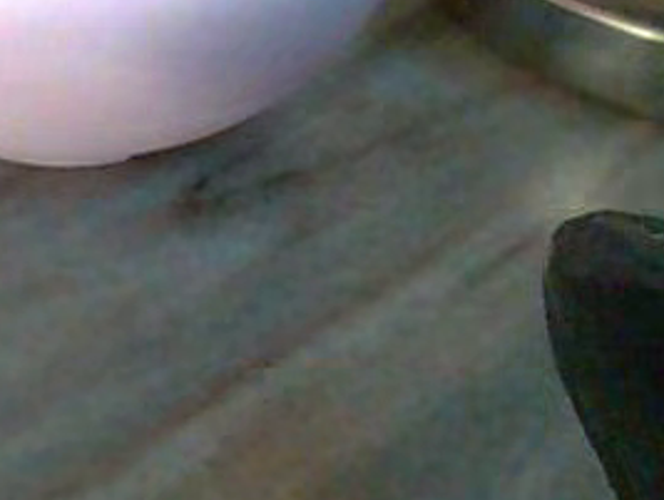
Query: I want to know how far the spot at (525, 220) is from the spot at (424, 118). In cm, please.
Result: 3 centimetres
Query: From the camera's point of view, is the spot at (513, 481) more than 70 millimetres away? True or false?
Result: True.
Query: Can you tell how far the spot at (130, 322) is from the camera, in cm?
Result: Roughly 15 centimetres.
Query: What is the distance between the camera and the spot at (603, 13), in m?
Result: I'd say 0.22 metres.
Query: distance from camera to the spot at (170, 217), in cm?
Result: Somewhere near 17 centimetres.
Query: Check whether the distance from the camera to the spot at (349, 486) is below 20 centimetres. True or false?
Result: True.
